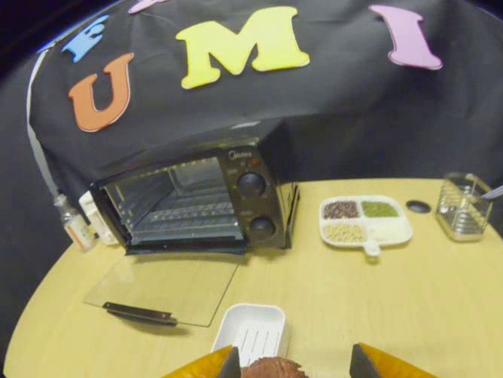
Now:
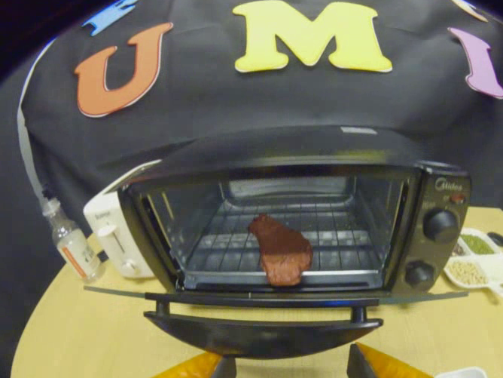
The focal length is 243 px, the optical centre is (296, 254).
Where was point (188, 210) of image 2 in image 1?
[136, 194]
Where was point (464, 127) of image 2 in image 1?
[395, 102]
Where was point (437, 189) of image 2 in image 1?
[231, 159]
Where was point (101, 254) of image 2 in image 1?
[97, 233]
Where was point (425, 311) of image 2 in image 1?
[288, 262]
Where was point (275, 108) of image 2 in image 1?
[215, 113]
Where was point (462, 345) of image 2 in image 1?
[308, 293]
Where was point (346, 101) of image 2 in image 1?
[271, 98]
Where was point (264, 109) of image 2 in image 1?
[207, 115]
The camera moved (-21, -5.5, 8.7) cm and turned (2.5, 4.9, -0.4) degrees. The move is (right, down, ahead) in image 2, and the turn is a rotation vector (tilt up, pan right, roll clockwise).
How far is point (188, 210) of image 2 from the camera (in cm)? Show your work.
Same point in image 1: (136, 194)
Lens distortion: too large to triangulate
Depth ~ 28.2 cm
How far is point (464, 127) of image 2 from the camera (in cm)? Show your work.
Same point in image 1: (395, 102)
Lens distortion: too large to triangulate
Depth ~ 41.6 cm
